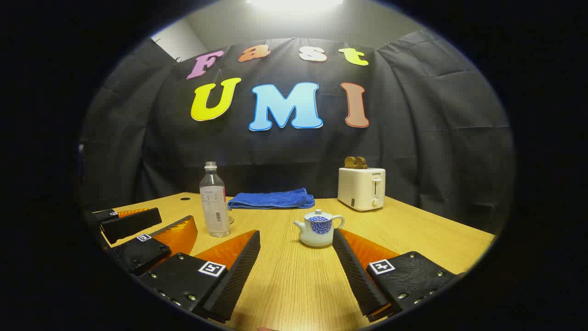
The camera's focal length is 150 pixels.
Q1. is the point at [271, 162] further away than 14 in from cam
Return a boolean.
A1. true

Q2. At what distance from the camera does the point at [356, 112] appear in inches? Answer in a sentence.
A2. The range from the camera to the point at [356, 112] is 24.8 in.

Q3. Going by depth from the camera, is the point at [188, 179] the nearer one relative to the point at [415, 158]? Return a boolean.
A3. false

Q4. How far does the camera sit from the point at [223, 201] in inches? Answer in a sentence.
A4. The z-distance from the camera to the point at [223, 201] is 10.9 in.

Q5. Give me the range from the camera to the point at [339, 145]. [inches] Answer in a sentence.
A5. The scene depth at the point at [339, 145] is 24.6 in.

